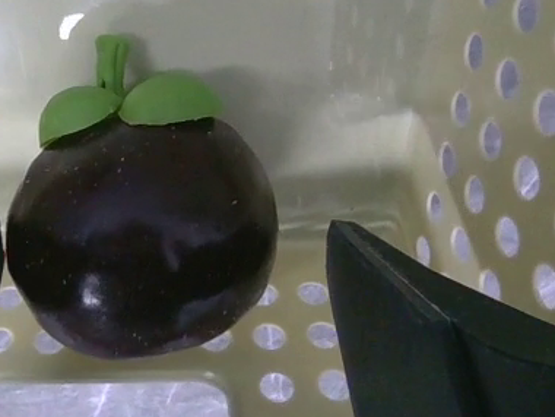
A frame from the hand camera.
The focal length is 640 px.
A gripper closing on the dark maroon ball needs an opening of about 2.4 inches.
